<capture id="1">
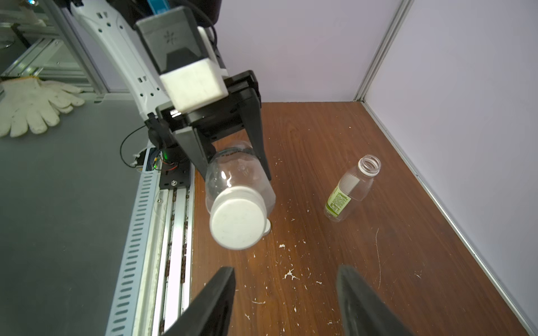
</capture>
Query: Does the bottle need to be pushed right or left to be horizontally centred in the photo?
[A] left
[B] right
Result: A
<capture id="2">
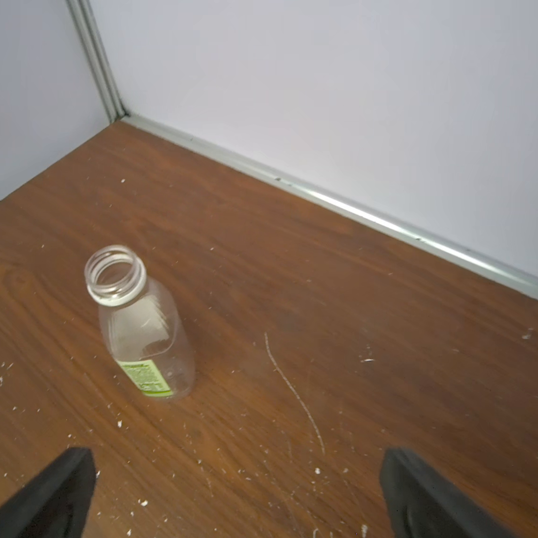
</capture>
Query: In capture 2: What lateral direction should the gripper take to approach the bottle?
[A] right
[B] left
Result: B
